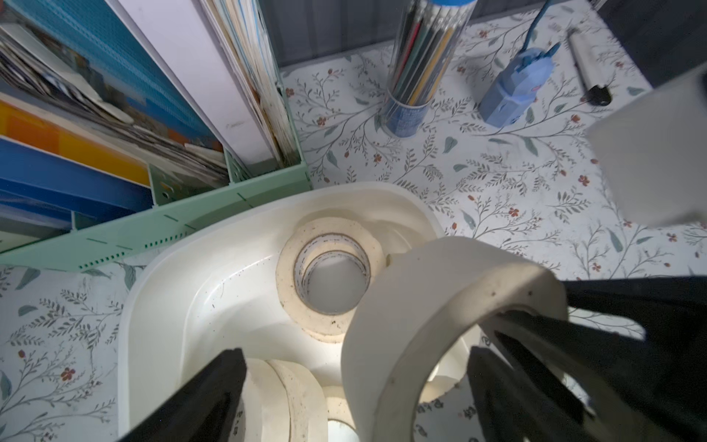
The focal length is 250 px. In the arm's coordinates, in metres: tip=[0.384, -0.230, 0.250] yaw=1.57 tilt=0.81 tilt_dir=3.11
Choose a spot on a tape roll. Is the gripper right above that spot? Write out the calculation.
Tape roll: at (330, 237)
Going straight down, the gripper lands at: (351, 352)
Error right in the image: about -0.021 m
Error up in the image: about 0.093 m
Image right, in the arm's axes = (cos(yaw), sin(yaw)) = (cos(1.57), sin(1.57)) = (0.001, 1.000)
Image up, in the arm's axes = (-sin(yaw), cos(yaw)) = (-1.000, 0.001)
Move = error right * image right + error up * image up = -0.021 * (0.001, 1.000) + 0.093 * (-1.000, 0.001) = (-0.093, -0.021) m
Goal = tip + move = (0.384, -0.230) + (-0.093, -0.021) = (0.291, -0.251) m
Distance to move = sqrt((-0.093)^2 + (-0.021)^2) = 0.095 m
Lined up (within 0.02 m)? 0.095 >= 0.02, so no
